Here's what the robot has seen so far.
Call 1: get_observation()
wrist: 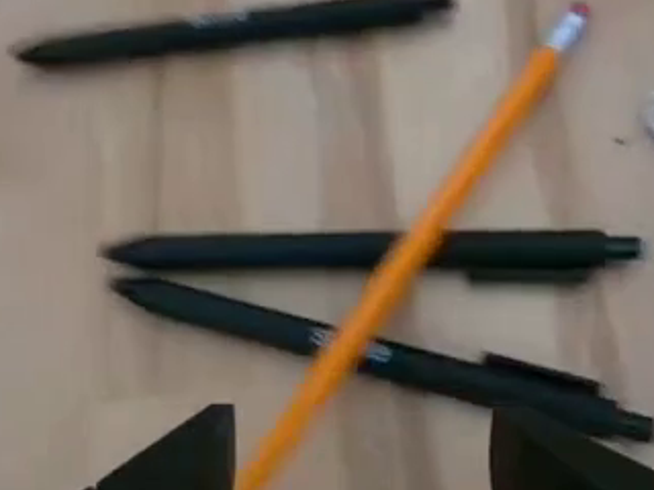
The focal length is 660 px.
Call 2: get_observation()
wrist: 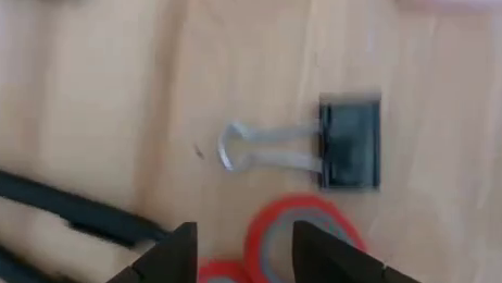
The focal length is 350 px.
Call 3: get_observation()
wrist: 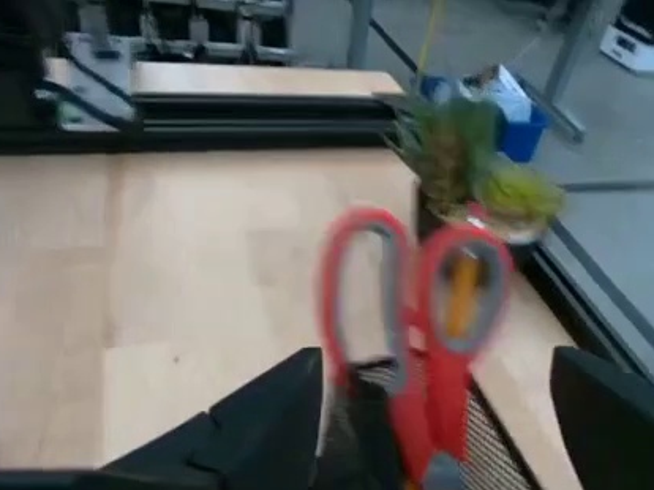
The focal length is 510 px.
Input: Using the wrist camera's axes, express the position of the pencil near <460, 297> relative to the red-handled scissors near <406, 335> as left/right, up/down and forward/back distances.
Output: right: 2.0 cm, then up: 1.3 cm, then forward: 0.5 cm
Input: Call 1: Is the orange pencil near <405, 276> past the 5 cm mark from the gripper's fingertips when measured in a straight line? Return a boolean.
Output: true
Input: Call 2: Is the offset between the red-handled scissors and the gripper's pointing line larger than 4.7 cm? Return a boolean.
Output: false
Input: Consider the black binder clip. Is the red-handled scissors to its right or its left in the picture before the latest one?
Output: left
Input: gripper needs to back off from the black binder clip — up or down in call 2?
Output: down
